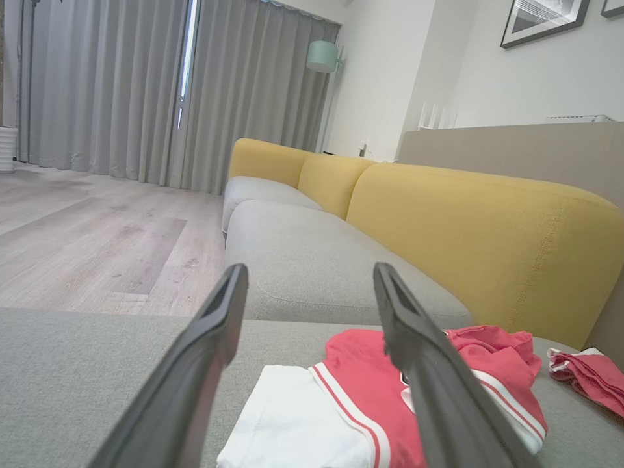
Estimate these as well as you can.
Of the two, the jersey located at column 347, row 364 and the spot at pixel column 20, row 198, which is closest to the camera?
the jersey located at column 347, row 364
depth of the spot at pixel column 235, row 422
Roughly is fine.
25 centimeters
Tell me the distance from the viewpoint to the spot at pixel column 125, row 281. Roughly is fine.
120 centimeters
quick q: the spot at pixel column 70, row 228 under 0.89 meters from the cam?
no
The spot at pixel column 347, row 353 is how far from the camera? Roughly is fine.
36 centimeters
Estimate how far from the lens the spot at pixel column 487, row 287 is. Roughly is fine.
80 centimeters
